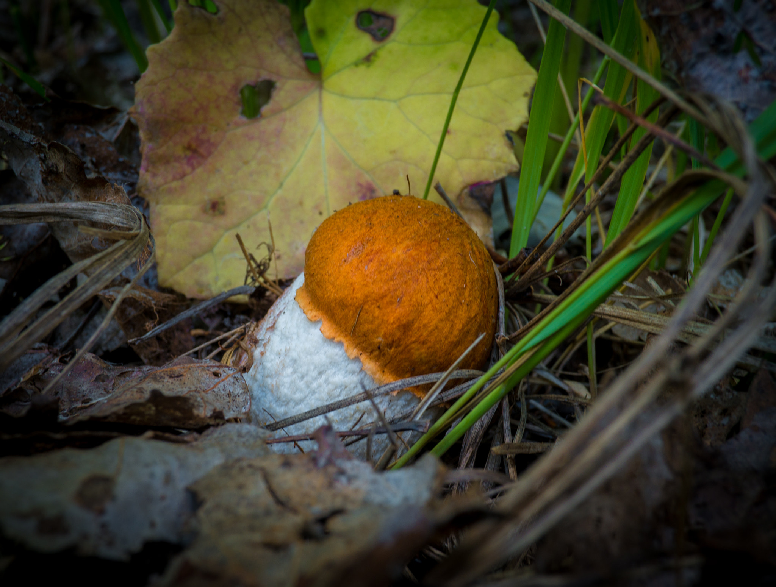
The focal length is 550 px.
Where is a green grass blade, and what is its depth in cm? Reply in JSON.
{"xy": [643, 161], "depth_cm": 14.7}
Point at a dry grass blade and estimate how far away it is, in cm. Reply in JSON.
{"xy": [373, 394], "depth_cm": 13.1}
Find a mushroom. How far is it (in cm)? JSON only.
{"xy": [373, 314], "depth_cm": 12.9}
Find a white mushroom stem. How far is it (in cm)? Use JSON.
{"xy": [310, 377], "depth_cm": 13.8}
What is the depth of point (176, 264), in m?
0.170
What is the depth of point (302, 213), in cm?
17.7
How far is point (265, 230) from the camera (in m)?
0.176
